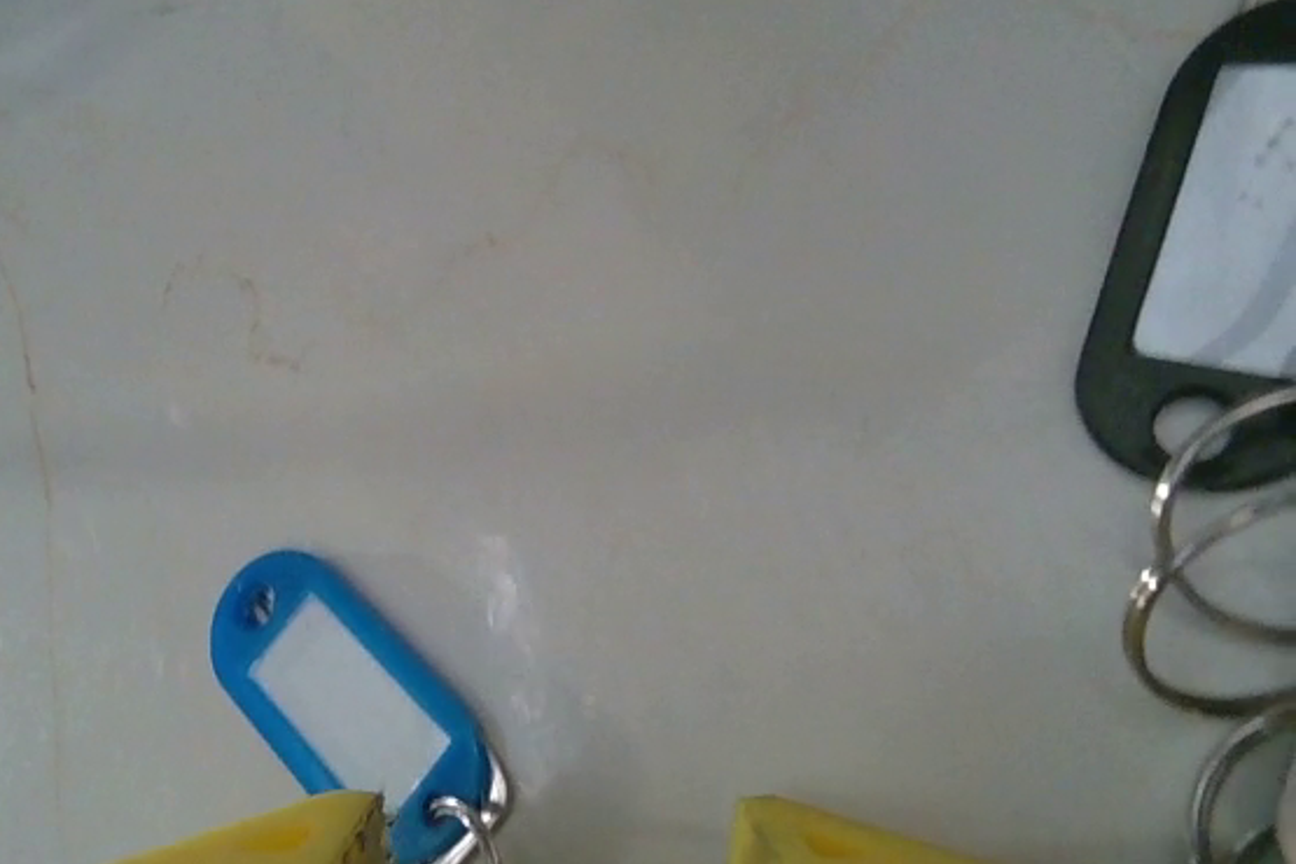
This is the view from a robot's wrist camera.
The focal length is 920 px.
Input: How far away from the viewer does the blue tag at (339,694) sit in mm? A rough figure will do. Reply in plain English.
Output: The z-distance from the camera to the blue tag at (339,694) is 117 millimeters.
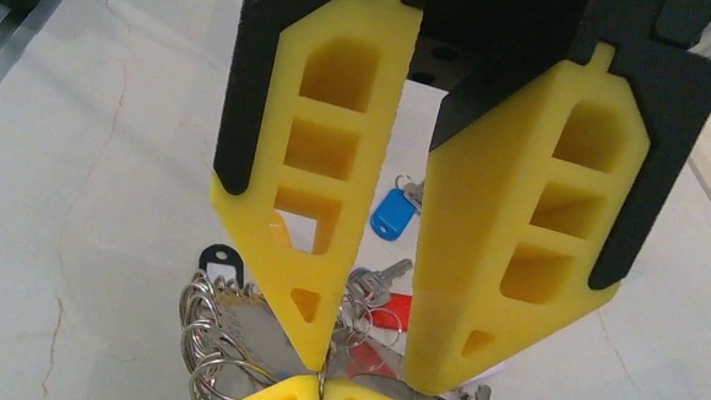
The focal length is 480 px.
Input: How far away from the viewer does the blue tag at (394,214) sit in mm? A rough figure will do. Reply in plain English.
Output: The z-distance from the camera to the blue tag at (394,214) is 309 millimeters.
